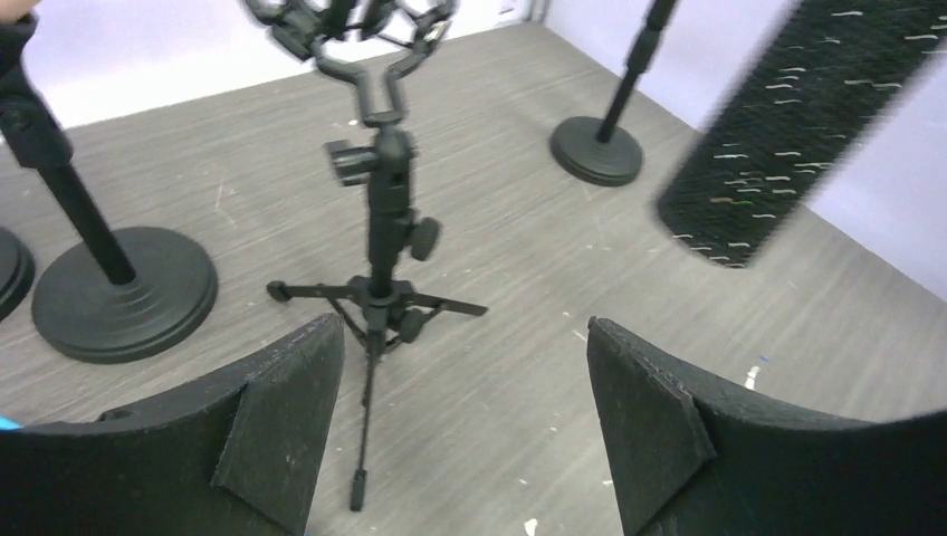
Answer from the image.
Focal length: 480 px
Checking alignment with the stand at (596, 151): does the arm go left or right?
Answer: Right
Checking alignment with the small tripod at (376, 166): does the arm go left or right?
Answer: Left
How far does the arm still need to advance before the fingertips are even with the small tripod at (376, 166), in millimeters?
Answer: About 82 mm
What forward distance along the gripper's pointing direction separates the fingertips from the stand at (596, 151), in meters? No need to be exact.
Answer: About 0.36 m
